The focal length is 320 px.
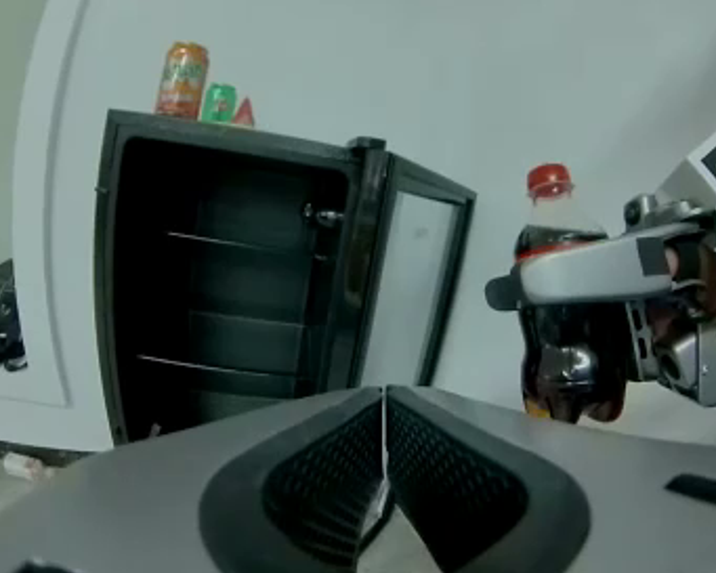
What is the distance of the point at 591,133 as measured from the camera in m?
0.443

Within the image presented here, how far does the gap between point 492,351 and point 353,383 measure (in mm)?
378

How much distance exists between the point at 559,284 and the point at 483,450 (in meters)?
0.096

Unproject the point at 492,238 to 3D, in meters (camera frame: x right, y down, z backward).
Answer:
(0.301, -0.102, -0.666)

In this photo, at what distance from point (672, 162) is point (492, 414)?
557 mm

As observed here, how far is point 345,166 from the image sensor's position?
0.416 meters

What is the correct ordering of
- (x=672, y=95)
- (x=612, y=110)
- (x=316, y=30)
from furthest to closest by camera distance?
(x=316, y=30) > (x=612, y=110) > (x=672, y=95)

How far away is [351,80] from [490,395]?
867mm

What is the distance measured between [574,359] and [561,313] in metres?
0.026

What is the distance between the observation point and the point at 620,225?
0.424 metres

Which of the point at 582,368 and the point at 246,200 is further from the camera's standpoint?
the point at 246,200

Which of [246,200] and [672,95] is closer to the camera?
[672,95]

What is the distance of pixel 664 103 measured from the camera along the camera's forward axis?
0.320 metres

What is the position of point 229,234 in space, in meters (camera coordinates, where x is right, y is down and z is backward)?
(-0.297, -0.114, -0.706)

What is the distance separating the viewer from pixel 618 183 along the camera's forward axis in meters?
0.417

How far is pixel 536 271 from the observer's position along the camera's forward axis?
137 millimetres

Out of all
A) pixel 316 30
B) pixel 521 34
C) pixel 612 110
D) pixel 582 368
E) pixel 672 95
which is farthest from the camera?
pixel 316 30

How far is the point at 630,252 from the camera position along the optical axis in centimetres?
11.8

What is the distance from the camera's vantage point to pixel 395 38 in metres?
0.728

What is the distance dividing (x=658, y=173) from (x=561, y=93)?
0.257m

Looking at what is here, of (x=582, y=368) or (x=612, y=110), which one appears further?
(x=612, y=110)

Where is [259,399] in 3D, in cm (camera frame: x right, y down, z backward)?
(-26.2, 30.6, -83.8)

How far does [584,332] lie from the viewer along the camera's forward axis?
15.0 cm
